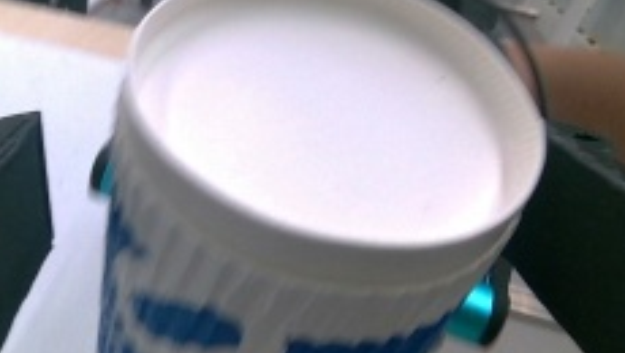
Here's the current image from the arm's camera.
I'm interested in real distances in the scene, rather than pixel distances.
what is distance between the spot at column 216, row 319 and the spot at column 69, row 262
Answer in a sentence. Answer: I get 22.0 cm.
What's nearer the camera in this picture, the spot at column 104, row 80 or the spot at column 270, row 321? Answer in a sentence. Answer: Pretty sure it's the spot at column 270, row 321.
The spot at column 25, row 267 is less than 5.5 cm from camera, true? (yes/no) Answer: No.
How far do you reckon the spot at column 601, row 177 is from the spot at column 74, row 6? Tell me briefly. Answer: Just about 193.9 cm.
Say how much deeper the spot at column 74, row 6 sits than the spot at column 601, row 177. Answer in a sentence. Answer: The spot at column 74, row 6 is farther by 168.1 cm.
